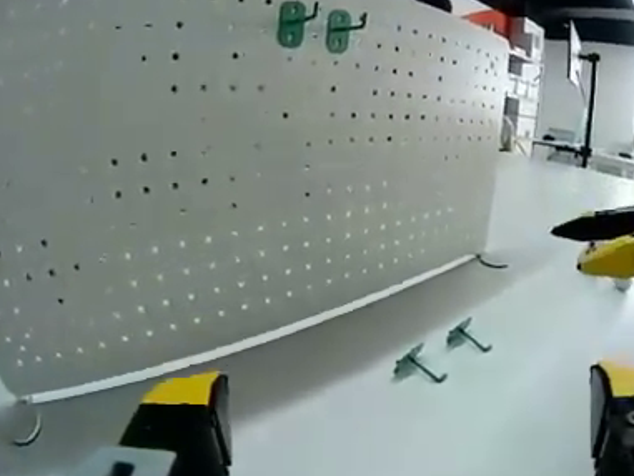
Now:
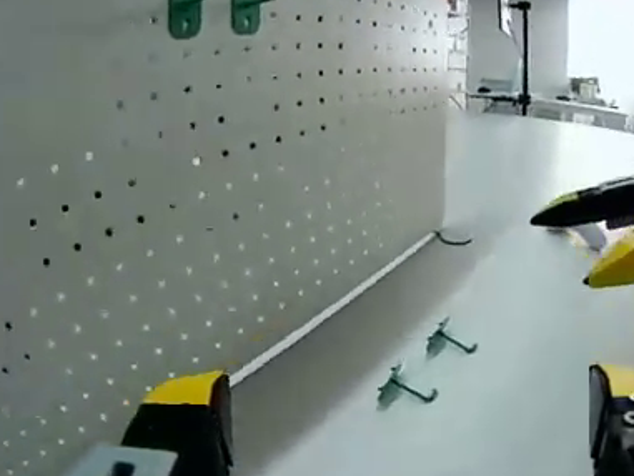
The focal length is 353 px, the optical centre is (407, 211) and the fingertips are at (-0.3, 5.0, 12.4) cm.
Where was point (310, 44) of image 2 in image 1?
[386, 68]
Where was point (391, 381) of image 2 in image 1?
[408, 358]
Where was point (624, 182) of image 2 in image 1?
out of view
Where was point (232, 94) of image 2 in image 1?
[319, 98]
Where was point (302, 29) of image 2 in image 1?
[381, 55]
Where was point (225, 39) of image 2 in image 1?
[320, 53]
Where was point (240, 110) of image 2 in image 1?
[323, 113]
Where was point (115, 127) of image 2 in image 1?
[223, 106]
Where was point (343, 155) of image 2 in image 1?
[402, 164]
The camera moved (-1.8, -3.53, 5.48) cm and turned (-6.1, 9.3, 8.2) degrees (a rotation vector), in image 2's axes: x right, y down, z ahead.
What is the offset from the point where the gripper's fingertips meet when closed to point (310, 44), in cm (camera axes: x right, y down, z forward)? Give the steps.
Same point in image 1: (386, 68)
Lens distortion: too large to triangulate
Depth by eye ≈ 27.4 cm
Right of the camera ≈ -8.5 cm
Down from the camera ≈ -14.6 cm
From the fingertips = (right, down, depth) − fingertips = (-8.5, -14.6, 27.4) − (-0.3, 5.0, 12.4) = (-8.2, -19.6, 15.0) cm
Would closing now pinch that exact spot? no
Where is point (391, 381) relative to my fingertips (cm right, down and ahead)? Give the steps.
Same point in image 1: (408, 358)
Lens distortion: too large to triangulate
Depth by eye ≈ 28.3 cm
Right of the camera ≈ -1.4 cm
Down from the camera ≈ 14.9 cm
From the fingertips = (right, down, depth) − fingertips = (-1.4, 14.9, 28.3) − (-0.3, 5.0, 12.4) = (-1.1, 9.9, 15.9) cm
Would closing now pinch that exact spot? no
